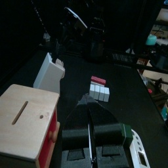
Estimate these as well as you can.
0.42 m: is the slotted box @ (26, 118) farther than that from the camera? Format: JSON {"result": false}
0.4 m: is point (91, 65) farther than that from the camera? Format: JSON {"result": true}
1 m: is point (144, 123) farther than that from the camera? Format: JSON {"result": false}
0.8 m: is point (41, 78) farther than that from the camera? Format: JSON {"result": false}
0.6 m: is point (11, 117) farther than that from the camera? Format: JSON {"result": false}
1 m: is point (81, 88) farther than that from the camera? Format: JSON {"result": false}
